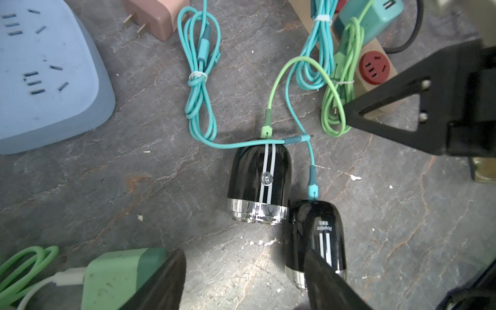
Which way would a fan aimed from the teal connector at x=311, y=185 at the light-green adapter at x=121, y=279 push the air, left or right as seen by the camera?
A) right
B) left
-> B
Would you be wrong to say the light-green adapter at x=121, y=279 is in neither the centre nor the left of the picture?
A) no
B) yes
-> B
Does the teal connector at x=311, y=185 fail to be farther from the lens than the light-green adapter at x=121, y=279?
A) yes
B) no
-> B
